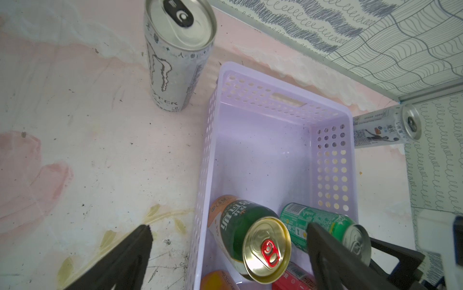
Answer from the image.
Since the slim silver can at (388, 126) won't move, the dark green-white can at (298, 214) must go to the right in the image to meet it.
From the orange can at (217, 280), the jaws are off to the right as seen in the photo.
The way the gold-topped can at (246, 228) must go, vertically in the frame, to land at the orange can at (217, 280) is down.
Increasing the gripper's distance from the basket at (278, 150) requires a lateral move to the left.
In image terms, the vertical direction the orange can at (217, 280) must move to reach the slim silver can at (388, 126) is up.
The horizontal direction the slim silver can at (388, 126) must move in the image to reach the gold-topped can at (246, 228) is left.
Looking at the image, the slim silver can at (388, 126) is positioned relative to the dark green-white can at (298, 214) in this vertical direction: up.
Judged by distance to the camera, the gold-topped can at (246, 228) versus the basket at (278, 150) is closer.
